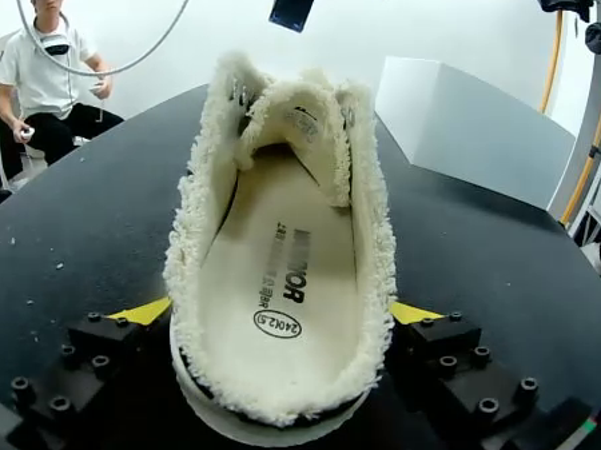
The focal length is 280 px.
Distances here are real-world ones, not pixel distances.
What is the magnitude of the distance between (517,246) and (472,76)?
0.202m

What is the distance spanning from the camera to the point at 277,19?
125 mm

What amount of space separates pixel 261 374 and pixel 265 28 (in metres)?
1.473

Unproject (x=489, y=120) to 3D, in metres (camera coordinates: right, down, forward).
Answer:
(0.249, -0.127, 0.286)

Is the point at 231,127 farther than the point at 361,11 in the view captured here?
No

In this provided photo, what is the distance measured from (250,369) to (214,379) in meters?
0.013

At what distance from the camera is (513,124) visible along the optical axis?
281 mm

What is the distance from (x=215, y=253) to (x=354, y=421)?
88 millimetres

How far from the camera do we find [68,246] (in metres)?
0.124

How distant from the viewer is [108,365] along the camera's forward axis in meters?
0.056

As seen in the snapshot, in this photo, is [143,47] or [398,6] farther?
[143,47]

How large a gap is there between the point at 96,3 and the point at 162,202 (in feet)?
5.868

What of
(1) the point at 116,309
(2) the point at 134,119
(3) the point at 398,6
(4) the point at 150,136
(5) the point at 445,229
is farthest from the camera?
(3) the point at 398,6

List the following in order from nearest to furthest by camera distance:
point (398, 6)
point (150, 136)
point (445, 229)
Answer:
point (445, 229) < point (150, 136) < point (398, 6)

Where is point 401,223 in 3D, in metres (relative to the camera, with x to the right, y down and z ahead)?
(0.081, 0.000, 0.217)

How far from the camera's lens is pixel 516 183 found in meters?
0.330

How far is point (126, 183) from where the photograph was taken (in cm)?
18.9

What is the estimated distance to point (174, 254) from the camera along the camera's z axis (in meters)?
0.077

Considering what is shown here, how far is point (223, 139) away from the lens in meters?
0.103

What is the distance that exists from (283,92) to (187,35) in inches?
58.54

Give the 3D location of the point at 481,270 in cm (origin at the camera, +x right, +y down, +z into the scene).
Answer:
(14.1, 3.7, 18.4)

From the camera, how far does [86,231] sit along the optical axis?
0.452 ft

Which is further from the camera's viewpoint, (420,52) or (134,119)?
(420,52)
